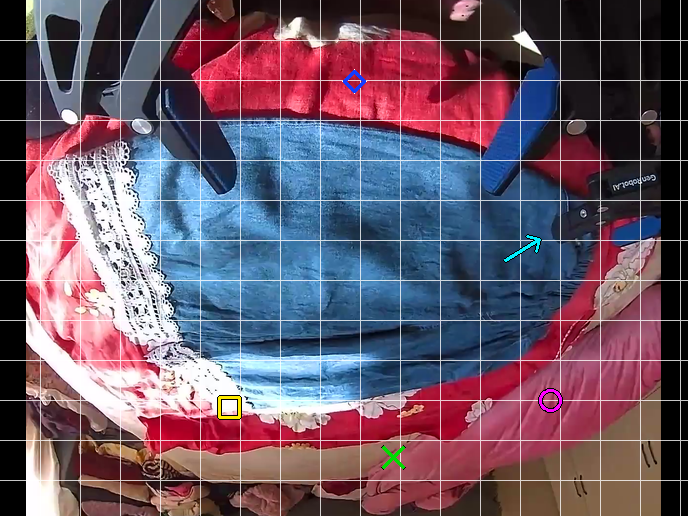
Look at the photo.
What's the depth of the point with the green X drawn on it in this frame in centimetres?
92.0 cm
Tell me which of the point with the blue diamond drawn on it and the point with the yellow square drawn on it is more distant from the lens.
the point with the yellow square drawn on it
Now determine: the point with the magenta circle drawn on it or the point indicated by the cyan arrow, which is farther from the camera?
the point with the magenta circle drawn on it
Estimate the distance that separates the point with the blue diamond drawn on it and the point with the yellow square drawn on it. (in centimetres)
48.8 cm
